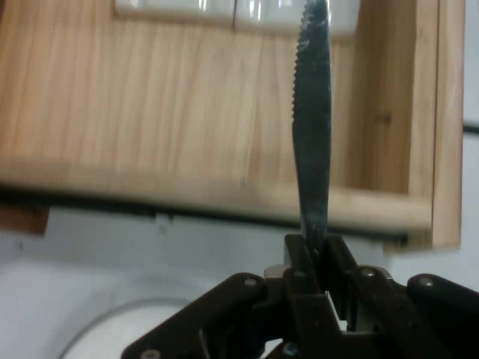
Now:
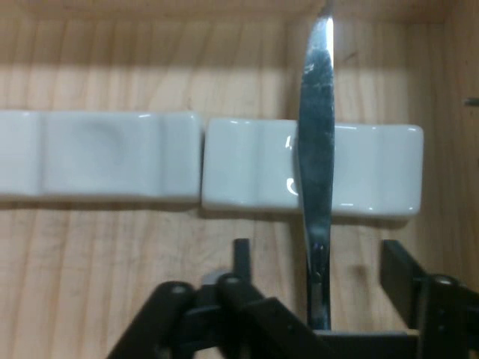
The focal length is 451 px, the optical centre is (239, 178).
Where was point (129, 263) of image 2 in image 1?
[190, 57]
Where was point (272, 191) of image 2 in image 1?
[275, 17]
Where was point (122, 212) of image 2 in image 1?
[187, 29]
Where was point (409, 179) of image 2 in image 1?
[352, 15]
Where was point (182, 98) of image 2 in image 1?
out of view
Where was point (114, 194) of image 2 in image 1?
[185, 14]
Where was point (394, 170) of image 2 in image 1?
[344, 10]
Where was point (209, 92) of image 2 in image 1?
out of view
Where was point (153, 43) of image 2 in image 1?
out of view
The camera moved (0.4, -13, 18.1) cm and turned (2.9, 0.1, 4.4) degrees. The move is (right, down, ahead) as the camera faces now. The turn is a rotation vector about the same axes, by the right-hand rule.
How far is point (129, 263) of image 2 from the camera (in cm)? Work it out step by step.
Same point in image 1: (190, 57)
Lens distortion: small
Corrected for the turn = (190, 57) rotated by (-2.9, -0.1, -4.4) degrees = (182, 85)
Shift in y = 85 - 263 = -178 px
Pixels from centre = 85 - 178 = -93 px
Depth = (focal length · move down - pixels from centre · move ahead) / shift = (451 · (-13) - (-93) · 18.1) / (-178) = (-5863 - (-1683.3)) / (-178) = -4179.7 / (-178) = 23.5 cm
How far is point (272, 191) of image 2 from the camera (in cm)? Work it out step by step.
Same point in image 1: (275, 17)
Lens distortion: small
Corrected for the turn = (275, 17) rotated by (-2.9, -0.1, -4.4) degrees = (262, 40)
Shift in y = 40 - 191 = -151 px
Pixels from centre = 40 - 178 = -138 px
Depth = (focal length · move down - pixels from centre · move ahead) / shift = (451 · (-13) - (-138) · 18.1) / (-151) = (-5863 - (-2497.8)) / (-151) = -3365.2 / (-151) = 22.3 cm
